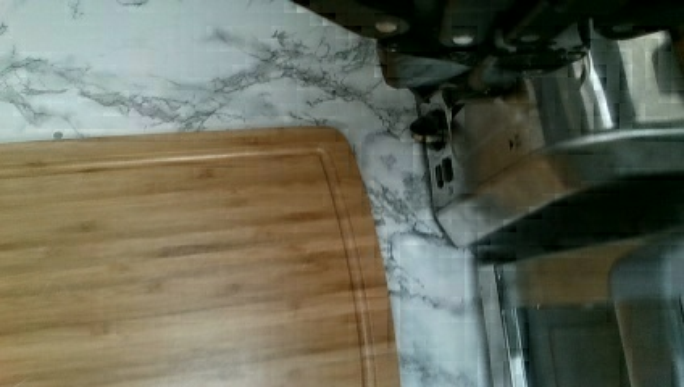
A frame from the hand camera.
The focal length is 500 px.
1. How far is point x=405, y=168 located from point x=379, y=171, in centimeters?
That's roughly 2.2 centimeters.
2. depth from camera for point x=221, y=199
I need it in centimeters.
I'd say 34.8 centimeters.
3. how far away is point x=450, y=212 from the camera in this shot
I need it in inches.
Point x=450, y=212 sits about 13.3 inches away.
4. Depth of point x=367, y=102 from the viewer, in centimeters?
Around 40.7 centimeters.
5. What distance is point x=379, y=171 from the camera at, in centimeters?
Roughly 39.4 centimeters from the viewpoint.
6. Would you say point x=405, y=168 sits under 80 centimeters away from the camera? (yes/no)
Yes
